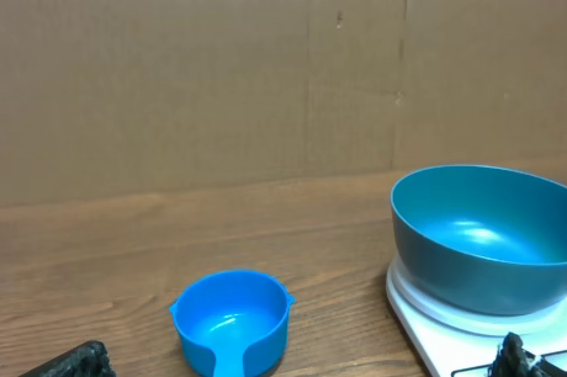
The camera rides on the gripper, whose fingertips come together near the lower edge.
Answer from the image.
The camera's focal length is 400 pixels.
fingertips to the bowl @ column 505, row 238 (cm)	35.2
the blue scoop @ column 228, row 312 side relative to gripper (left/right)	left
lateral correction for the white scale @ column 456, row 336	right
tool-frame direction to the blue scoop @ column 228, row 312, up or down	down
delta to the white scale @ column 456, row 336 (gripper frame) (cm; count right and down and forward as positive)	11.4, 14.1, 16.5
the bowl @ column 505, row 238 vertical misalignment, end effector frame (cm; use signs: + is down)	11.2
